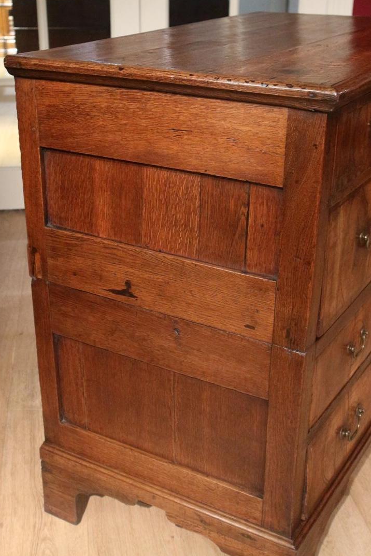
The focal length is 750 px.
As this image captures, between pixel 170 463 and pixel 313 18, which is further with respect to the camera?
pixel 313 18

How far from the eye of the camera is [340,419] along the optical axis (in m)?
1.45

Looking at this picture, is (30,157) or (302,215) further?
(30,157)

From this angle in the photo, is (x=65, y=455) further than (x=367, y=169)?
Yes

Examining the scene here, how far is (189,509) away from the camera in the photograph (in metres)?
1.41

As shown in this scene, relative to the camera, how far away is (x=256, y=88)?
104 cm

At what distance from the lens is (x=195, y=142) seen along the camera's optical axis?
3.77ft

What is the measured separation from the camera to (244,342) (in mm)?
1235

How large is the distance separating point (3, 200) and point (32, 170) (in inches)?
87.2

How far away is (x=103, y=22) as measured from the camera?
10.6 feet

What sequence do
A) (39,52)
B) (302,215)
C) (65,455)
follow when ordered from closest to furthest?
(302,215), (39,52), (65,455)

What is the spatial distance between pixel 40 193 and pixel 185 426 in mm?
498

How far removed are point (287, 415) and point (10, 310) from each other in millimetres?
1537

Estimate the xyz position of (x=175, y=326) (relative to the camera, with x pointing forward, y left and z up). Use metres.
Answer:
(1.30, 0.02, -0.08)

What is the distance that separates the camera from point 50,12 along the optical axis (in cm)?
320

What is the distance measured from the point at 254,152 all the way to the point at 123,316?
1.37 feet

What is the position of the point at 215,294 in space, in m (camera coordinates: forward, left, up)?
(1.23, -0.05, -0.03)

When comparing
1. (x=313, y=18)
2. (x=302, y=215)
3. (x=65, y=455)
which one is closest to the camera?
(x=302, y=215)

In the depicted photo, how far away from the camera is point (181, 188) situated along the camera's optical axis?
3.93ft

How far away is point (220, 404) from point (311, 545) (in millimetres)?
331

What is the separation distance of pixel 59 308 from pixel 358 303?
0.56m

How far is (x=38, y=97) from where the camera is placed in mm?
1267

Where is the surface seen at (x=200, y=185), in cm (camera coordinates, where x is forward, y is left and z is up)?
(118, -2, 14)
